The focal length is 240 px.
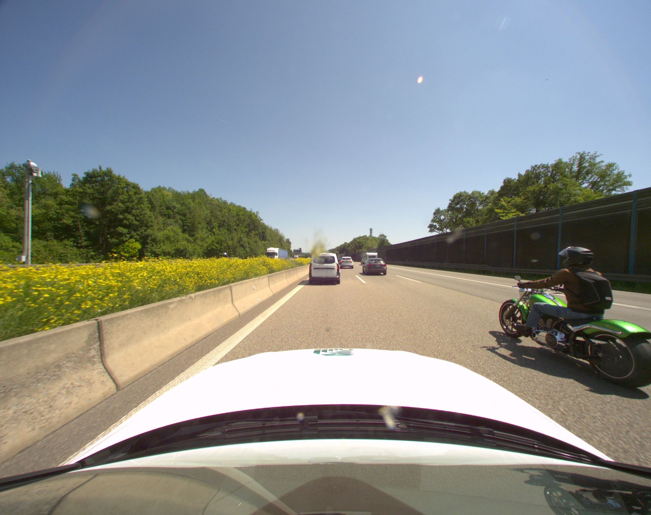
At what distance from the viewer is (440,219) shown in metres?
74.0

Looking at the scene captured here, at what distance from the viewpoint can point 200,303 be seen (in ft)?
15.9

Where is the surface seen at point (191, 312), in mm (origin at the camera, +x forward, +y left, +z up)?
(4485, 2554, -1017)

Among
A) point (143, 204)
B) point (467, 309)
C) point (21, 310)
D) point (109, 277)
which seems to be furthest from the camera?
point (143, 204)

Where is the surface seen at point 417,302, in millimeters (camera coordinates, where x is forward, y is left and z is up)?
(8110, -2909, -1520)

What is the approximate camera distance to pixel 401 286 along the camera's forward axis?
41.8 feet

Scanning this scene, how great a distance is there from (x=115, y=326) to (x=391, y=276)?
17550 mm

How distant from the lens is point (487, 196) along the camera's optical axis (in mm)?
62114

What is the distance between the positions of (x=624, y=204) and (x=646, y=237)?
2.11 m

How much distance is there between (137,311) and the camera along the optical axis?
3.31 m

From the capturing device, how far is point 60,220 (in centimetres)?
2824

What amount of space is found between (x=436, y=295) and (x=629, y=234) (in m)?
12.0

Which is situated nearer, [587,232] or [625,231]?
[625,231]

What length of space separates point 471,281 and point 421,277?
3.45 m

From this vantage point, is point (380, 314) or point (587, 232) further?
point (587, 232)

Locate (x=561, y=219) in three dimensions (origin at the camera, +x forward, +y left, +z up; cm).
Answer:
(1654, -1569, 246)

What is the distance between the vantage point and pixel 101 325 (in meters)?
2.82

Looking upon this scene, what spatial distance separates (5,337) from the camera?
2.32m

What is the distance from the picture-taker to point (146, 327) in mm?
3464

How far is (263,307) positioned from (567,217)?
20076 millimetres

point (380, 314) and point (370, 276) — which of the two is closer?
point (380, 314)

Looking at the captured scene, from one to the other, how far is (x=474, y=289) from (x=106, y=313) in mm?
12736

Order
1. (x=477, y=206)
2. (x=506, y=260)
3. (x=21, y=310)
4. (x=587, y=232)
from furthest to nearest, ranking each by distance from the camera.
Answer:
(x=477, y=206) > (x=506, y=260) > (x=587, y=232) > (x=21, y=310)
